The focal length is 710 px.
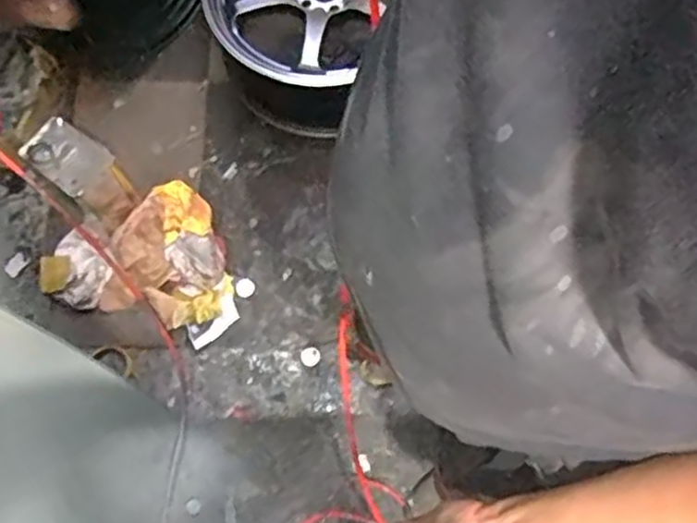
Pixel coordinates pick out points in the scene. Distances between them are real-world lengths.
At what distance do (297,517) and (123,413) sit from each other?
415 mm

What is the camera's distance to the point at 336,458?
1.406 meters

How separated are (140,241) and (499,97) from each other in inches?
50.19

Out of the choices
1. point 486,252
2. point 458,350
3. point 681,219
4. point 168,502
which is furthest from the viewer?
point 168,502

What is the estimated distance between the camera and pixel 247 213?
1.570m

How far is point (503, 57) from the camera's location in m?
0.263

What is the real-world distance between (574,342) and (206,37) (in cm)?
150.3

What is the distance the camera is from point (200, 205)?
156.5cm

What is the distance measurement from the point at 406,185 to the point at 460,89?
63 millimetres

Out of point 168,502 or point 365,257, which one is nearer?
point 365,257

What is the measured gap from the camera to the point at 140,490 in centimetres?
138.8

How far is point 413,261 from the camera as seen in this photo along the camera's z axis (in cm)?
35.6

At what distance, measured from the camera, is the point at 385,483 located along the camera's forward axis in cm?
135.7

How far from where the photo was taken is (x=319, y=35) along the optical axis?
1479mm

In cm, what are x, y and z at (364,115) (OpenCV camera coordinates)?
(0.8, -7.6, 37.0)

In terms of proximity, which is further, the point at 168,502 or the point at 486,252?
the point at 168,502

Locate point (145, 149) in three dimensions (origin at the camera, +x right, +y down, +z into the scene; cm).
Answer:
(-46.2, -25.6, 161.5)

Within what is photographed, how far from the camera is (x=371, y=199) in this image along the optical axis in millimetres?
371

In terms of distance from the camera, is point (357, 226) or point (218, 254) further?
point (218, 254)

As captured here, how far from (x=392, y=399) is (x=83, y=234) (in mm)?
702

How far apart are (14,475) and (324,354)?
68.2cm

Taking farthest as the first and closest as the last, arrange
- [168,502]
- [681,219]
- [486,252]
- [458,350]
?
[168,502] > [458,350] > [486,252] > [681,219]

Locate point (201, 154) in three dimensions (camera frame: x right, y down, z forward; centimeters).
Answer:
(-34.6, -25.1, 166.6)
